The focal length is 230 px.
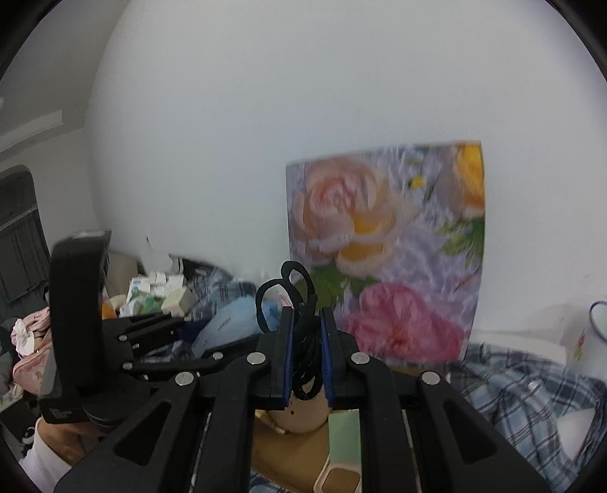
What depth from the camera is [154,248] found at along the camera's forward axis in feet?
2.88

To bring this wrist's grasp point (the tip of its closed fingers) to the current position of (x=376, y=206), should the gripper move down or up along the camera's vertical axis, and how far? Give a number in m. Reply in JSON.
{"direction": "up", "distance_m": 0.099}

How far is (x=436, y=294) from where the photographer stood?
258mm

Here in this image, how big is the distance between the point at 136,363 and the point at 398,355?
1.056 ft

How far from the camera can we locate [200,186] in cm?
53.8

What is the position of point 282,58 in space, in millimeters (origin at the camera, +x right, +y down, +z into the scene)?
(-35, -339, 299)

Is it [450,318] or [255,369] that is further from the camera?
[450,318]

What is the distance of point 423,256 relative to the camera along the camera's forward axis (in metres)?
0.26

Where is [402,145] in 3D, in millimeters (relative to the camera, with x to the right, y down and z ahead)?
(132, -144, 266)

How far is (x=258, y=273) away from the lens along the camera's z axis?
0.52 m

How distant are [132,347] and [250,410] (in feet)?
0.46

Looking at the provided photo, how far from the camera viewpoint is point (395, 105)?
250 mm

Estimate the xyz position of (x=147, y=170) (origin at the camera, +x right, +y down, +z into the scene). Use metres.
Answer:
(-0.581, -0.312, 0.694)

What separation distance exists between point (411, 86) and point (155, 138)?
2.473ft

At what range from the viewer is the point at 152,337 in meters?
0.15

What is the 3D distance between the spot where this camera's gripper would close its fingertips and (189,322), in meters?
0.11

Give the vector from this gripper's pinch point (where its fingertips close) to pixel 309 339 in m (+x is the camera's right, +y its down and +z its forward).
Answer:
(0.002, 0.007, -0.016)

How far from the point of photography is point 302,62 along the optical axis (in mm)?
287

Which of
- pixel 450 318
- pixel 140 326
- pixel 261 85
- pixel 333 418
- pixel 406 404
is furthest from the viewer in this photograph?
pixel 261 85

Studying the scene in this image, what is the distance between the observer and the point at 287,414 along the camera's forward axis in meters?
0.22

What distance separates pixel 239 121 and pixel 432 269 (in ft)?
1.40

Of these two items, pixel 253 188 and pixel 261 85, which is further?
pixel 253 188

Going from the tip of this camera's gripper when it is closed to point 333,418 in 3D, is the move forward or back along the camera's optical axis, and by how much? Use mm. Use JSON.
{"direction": "forward", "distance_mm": 92}

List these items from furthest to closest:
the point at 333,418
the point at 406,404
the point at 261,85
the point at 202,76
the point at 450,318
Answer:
the point at 202,76, the point at 261,85, the point at 450,318, the point at 333,418, the point at 406,404

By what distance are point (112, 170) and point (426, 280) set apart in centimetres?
160.6

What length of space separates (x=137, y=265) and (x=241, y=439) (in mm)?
1526

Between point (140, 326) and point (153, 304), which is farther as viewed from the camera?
point (153, 304)
